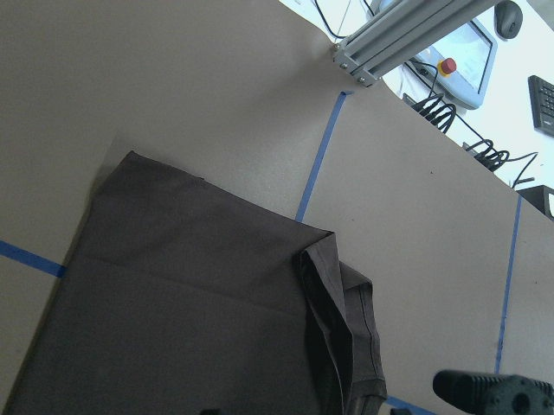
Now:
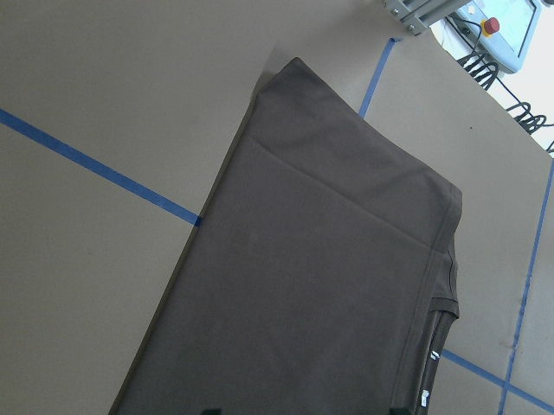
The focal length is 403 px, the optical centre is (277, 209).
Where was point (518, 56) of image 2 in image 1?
[478, 92]
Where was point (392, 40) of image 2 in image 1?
[343, 93]
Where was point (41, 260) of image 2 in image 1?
out of view
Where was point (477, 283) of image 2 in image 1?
[449, 332]
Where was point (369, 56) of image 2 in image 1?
[320, 112]
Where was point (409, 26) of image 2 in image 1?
[360, 78]
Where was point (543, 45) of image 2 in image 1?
[503, 79]
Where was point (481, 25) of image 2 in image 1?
[438, 66]
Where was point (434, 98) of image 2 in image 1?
[391, 146]
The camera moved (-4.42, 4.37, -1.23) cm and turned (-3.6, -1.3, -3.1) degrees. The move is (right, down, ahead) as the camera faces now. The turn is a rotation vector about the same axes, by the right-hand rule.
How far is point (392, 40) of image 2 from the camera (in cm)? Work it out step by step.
In image 1: (343, 93)
Lens distortion: small
Without the rotation = (343, 93) rotated by (3.6, 1.3, 3.1) degrees = (361, 69)
Shift in x = 361 - 392 = -31 px
Pixels from centre = 361 - 277 = 84 px
Depth = (focal length * move right - pixels from centre * move ahead) / shift = (403 * (-4.42) - 84 * (-1.23)) / (-31) = (-1781.26 - (-103.32)) / (-31) = -1677.94 / (-31) = 54.1 cm
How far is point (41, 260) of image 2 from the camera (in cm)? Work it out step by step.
In image 1: out of view, so can't triangulate
Depth by eye: about 32.2 cm
